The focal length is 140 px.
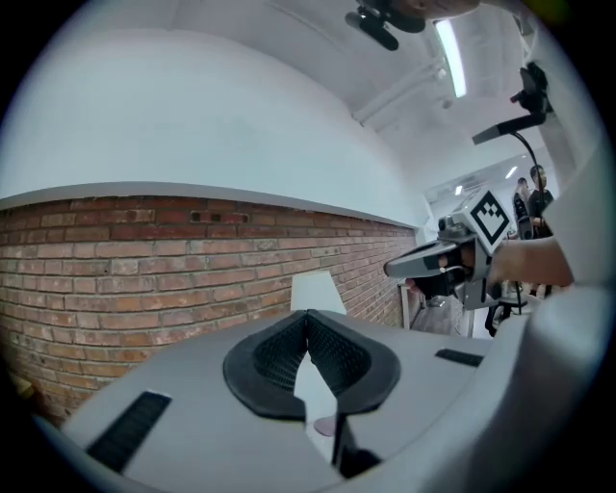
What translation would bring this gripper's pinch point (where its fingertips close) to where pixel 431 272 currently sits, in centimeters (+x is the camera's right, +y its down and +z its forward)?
(13.9, -2.0, 3.0)

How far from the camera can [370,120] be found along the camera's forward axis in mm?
1504

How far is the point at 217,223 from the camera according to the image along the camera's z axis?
49.5 cm

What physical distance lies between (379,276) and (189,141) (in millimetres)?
1466

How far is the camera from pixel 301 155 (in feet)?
2.202

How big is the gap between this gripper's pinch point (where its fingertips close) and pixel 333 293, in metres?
0.420

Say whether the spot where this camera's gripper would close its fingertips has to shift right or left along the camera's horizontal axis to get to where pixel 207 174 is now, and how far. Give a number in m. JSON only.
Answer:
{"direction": "left", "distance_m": 0.321}

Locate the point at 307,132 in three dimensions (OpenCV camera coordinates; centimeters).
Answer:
(0.2, -67.7, 75.6)

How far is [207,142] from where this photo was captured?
1.267ft

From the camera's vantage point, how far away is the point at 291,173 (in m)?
0.600

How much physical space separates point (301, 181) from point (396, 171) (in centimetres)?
222.0

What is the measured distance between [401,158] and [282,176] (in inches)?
132.58

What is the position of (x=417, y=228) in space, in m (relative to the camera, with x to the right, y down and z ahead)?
(2.041, -0.280, 2.317)

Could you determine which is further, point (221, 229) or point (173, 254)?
point (221, 229)

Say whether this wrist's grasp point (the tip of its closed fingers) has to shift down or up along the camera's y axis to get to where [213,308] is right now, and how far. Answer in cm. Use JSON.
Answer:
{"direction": "down", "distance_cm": 17.2}

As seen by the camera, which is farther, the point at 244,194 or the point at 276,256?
the point at 276,256

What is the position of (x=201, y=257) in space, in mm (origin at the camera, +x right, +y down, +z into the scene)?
(-368, 48, 441)

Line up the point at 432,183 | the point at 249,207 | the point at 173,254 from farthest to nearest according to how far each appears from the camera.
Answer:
the point at 432,183 → the point at 249,207 → the point at 173,254

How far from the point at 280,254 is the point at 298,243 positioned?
0.393 feet

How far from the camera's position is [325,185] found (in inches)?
28.95

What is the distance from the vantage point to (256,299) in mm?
531

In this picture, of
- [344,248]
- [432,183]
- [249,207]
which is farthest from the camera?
[432,183]

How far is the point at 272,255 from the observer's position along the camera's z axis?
0.616m

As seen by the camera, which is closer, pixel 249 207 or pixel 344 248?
pixel 249 207

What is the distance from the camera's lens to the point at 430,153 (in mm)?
2156

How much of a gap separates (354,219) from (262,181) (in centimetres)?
79.6

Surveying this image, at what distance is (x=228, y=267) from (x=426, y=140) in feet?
12.901
